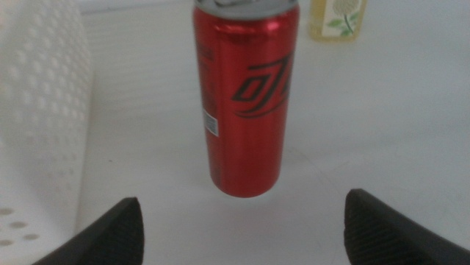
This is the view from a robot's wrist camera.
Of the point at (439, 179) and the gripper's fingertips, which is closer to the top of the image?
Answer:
the point at (439, 179)
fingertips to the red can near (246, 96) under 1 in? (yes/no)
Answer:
no
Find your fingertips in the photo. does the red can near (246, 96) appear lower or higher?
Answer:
higher
